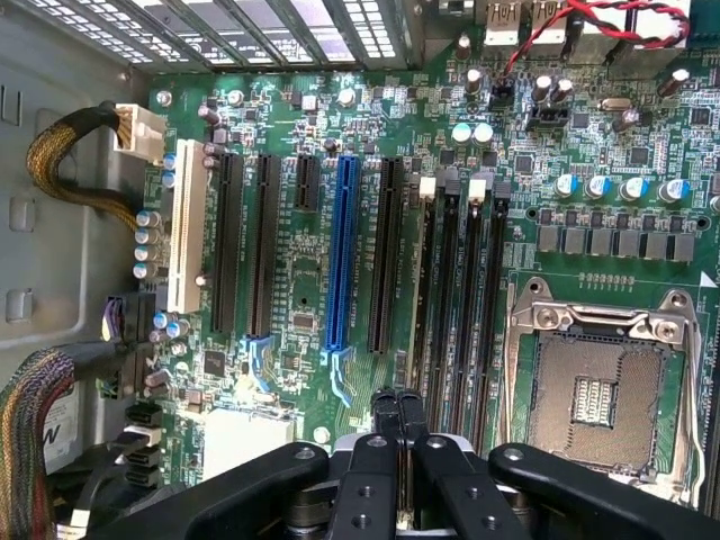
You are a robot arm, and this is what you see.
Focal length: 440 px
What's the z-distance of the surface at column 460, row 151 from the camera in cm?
20.0 centimetres
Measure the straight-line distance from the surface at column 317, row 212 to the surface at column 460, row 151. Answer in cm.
7.3 centimetres
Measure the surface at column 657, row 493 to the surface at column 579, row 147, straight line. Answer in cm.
15.0 centimetres
